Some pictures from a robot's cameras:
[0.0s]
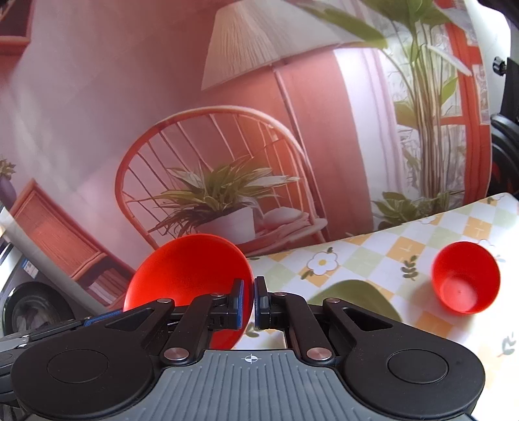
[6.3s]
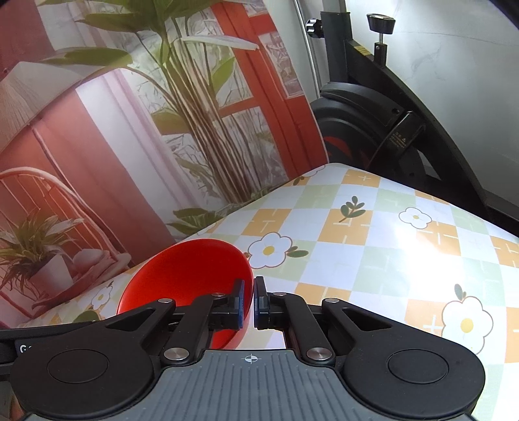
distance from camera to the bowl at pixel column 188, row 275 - 20 centimeters
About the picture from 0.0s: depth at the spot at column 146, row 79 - 32 centimeters
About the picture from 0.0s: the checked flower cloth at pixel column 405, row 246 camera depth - 36 centimeters
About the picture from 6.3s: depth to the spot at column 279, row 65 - 41 centimeters
